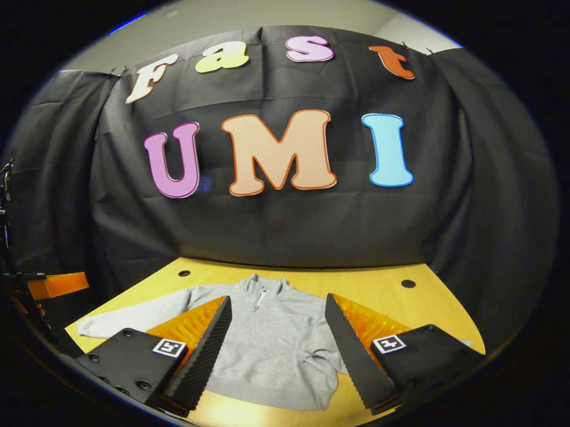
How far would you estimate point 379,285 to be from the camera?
1.749 ft

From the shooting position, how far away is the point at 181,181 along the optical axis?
0.62 m

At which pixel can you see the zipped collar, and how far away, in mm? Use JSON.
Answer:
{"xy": [260, 290], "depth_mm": 546}

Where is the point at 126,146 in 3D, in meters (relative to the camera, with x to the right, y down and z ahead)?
(-0.676, -0.337, 0.557)

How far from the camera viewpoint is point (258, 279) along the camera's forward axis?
0.62 meters

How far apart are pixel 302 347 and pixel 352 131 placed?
2.355ft

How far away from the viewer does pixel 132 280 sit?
697 mm

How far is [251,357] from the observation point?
27.8 cm

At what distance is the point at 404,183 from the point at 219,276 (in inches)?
30.82

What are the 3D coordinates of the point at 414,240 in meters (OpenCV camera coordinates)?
(0.504, 0.114, 0.612)

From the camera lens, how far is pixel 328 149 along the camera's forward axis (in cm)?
59.5

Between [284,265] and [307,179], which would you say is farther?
[284,265]

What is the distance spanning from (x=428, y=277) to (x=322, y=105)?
2.602 ft

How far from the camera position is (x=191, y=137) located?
1.871 ft

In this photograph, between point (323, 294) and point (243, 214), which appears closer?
point (323, 294)

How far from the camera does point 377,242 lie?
630mm

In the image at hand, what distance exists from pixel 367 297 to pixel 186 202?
2.393 ft

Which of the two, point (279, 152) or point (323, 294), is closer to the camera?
point (323, 294)
